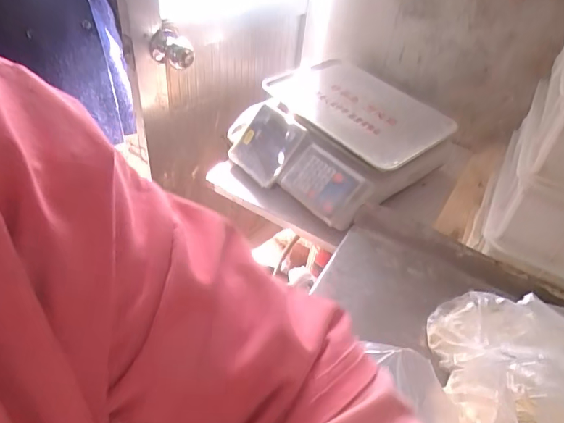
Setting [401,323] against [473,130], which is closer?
[401,323]

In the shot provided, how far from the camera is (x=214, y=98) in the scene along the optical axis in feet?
3.301

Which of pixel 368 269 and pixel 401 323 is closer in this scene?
pixel 401 323

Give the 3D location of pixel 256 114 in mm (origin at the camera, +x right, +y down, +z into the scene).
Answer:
(-49, -185, 862)

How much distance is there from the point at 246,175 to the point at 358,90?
0.277 m

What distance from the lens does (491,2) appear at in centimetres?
85.0

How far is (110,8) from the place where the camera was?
100.8 centimetres

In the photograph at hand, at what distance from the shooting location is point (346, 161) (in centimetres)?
77.4

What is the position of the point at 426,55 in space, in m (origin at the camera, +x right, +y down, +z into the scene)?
(0.308, -0.333, 0.958)

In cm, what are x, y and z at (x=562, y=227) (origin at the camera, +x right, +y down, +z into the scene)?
(37.9, 2.1, 62.0)

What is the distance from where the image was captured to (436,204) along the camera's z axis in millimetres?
954

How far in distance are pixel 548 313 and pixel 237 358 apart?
20.60 inches

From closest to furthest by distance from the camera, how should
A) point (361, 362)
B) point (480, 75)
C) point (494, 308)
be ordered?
1. point (361, 362)
2. point (494, 308)
3. point (480, 75)

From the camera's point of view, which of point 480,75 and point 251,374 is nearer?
point 251,374

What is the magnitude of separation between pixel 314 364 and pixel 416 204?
2.474 feet

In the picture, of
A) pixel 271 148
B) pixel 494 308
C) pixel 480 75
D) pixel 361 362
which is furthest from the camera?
pixel 480 75

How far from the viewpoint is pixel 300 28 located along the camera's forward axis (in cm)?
105.2

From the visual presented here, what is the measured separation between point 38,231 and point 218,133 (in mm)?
927

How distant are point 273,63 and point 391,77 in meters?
0.281

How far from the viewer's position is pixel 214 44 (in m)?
0.881

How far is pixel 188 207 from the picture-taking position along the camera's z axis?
225mm

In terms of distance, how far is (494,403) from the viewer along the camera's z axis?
18.53 inches

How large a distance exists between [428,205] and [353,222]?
25.2 cm
